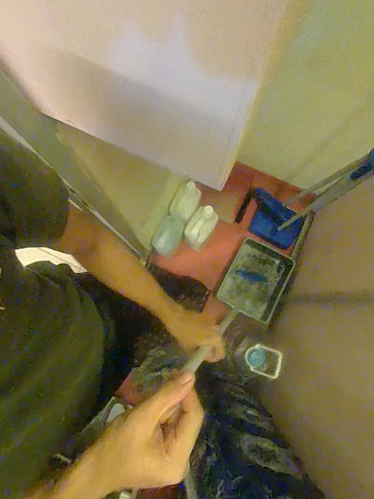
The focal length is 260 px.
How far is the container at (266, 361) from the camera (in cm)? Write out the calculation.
Edge pixels: (244, 354), (281, 367)
Real size: about 15.4 cm
Size in pixels = sqrt((281 - 244)^2 + (367 - 354)^2) = 39 px
Depth = focal length * real size / size in pixels = 260 * 15.4 / 39 = 102.7 cm
